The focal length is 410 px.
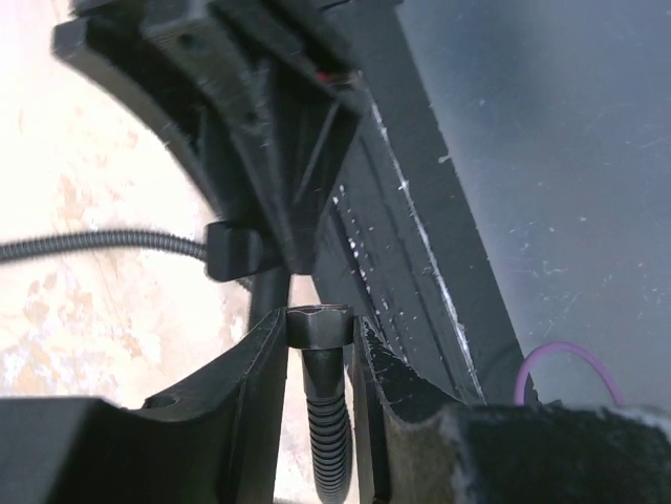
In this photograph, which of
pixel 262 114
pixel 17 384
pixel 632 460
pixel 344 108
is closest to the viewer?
pixel 632 460

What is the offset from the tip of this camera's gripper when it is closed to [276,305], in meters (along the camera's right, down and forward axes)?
(-0.024, 0.000, 0.050)

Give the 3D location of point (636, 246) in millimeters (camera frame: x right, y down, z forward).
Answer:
(275, -8, 377)

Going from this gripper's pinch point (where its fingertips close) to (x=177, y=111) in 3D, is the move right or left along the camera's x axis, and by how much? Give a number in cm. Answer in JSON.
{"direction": "left", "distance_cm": 5.7}

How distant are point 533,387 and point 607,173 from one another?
209 millimetres

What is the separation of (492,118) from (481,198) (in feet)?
0.246

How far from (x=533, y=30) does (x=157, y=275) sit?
0.401 metres

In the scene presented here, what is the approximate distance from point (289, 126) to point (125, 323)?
0.803 feet

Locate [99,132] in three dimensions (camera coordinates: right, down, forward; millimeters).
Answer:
(-199, -100, 330)

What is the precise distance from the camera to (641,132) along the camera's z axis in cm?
38.5

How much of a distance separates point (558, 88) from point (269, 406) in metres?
0.401

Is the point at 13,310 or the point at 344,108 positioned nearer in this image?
the point at 344,108

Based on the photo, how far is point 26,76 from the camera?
32.6 centimetres

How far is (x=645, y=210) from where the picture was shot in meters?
0.381

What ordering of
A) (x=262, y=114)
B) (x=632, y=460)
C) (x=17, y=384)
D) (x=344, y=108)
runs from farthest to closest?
1. (x=17, y=384)
2. (x=344, y=108)
3. (x=262, y=114)
4. (x=632, y=460)

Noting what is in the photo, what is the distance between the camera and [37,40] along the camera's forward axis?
32.9cm

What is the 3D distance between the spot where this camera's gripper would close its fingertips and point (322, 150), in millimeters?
79

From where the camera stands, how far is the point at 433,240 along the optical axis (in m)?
0.352

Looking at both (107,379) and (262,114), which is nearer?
(262,114)

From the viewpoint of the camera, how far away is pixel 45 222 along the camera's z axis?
321 mm

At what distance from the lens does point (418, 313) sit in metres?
0.350

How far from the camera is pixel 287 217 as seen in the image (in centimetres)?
17.3

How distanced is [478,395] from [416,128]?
23.8 centimetres

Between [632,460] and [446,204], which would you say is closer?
[632,460]

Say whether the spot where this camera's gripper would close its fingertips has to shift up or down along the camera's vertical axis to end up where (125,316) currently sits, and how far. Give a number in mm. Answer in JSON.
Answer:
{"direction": "down", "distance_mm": 24}

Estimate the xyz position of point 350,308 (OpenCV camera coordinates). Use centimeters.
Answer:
(0.3, 1.8, 14.0)

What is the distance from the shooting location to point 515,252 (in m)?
0.361
